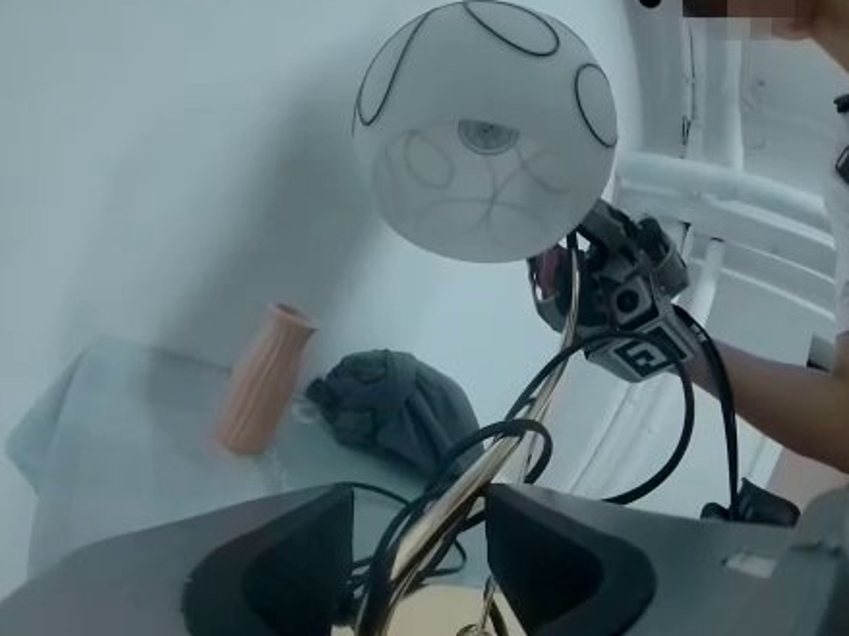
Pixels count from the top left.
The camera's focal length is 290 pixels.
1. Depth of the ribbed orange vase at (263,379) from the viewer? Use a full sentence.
The ribbed orange vase at (263,379) appears at a camera distance of 0.206 m.
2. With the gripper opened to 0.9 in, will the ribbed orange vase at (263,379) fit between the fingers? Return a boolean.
false
